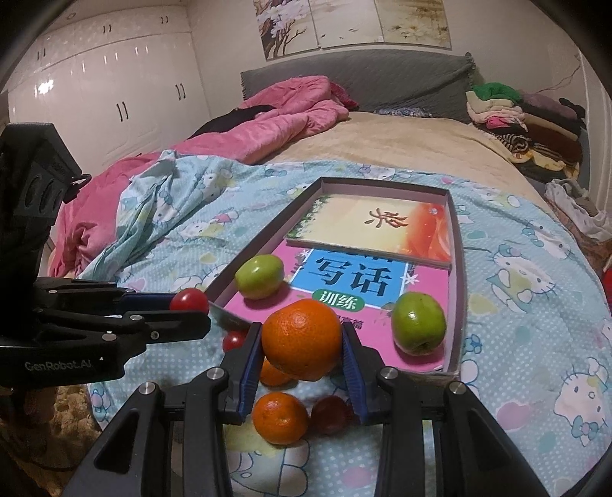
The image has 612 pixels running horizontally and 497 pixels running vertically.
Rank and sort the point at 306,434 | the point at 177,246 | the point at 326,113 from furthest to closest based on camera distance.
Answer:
1. the point at 326,113
2. the point at 177,246
3. the point at 306,434

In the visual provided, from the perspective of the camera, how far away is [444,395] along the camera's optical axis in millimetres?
62

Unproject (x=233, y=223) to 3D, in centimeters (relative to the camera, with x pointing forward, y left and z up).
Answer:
(36.1, 11.3, 7.2)

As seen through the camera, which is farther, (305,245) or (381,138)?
(381,138)

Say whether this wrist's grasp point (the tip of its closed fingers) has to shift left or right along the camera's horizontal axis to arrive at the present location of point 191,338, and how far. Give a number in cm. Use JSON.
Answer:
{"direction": "left", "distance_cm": 6.8}

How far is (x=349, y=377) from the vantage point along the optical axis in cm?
8.8

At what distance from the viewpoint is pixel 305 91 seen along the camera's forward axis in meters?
1.331

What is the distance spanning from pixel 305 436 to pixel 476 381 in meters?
0.135

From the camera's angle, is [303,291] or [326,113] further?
[326,113]

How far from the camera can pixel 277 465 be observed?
0.119 m

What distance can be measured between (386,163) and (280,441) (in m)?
0.565

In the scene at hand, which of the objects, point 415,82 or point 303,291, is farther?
point 415,82

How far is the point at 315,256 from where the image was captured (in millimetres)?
274

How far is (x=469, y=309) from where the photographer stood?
17.4 centimetres

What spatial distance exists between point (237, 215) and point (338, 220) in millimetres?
169

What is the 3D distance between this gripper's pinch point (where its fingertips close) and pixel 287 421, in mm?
68

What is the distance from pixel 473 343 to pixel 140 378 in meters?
0.307

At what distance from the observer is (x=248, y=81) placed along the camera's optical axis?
1778mm

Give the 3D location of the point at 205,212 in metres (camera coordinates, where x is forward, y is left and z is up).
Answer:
(0.421, 0.191, 0.107)

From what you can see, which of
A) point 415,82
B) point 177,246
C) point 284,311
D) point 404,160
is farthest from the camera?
point 415,82

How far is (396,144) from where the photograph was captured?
2.136ft

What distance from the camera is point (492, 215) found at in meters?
0.283

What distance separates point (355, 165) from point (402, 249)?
0.297 meters

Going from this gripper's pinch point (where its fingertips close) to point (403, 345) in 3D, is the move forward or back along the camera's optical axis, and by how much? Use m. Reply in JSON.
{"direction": "forward", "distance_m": 0.022}

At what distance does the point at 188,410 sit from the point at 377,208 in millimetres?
324

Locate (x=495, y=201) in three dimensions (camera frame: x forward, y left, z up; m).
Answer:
(0.304, -0.346, 0.119)

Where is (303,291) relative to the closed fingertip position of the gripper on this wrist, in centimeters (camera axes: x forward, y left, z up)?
(10.6, 0.1, 1.3)
